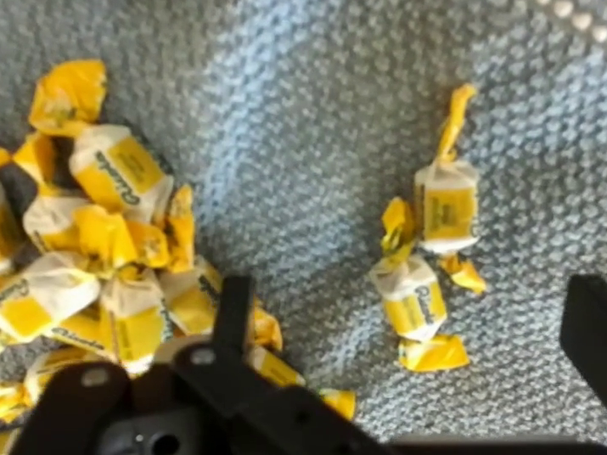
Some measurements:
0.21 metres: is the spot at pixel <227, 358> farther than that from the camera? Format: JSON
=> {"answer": false}
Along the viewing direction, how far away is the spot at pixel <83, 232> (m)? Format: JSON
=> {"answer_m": 0.14}
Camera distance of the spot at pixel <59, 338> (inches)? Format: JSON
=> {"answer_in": 6}
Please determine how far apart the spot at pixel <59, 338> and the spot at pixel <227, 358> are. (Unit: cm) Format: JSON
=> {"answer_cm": 7}
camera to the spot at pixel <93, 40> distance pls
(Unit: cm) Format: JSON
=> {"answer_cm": 14}
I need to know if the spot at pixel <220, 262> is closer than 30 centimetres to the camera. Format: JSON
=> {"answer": true}
